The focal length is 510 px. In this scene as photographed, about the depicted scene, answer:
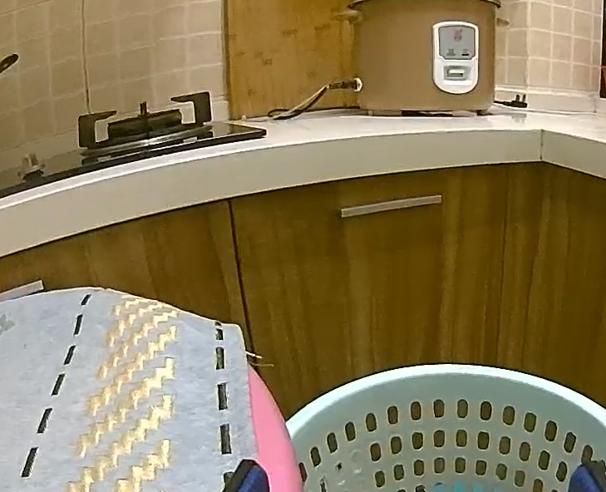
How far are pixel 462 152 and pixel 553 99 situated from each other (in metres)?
0.663

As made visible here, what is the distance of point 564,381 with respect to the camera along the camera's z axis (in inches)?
27.69

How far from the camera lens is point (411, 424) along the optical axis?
414 millimetres

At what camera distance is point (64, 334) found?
15.68 inches

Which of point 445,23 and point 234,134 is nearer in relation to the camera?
point 234,134

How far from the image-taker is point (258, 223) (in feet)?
1.943

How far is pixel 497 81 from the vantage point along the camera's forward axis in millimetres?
1187

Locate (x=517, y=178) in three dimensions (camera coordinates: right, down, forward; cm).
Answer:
(30.0, -10.5, 68.8)

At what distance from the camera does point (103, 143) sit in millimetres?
776

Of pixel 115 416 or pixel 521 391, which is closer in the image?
pixel 115 416

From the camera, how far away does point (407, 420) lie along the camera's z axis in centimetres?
41.3

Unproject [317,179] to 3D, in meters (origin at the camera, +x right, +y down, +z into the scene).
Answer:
(0.014, -0.077, 0.588)

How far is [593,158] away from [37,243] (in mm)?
665

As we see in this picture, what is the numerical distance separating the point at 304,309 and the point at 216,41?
27.23 inches

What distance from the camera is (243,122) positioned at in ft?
3.199

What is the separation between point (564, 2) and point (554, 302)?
0.831 metres

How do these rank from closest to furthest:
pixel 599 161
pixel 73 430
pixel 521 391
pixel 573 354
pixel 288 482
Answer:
pixel 288 482 → pixel 73 430 → pixel 521 391 → pixel 599 161 → pixel 573 354

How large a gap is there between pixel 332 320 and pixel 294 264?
0.316ft

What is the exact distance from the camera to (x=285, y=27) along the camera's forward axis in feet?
3.472

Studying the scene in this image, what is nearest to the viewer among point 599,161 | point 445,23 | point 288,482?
point 288,482

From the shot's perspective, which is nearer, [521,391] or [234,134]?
[521,391]

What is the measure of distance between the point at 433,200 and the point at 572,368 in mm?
343

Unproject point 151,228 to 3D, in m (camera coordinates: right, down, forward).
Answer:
(-0.168, -0.024, 0.552)
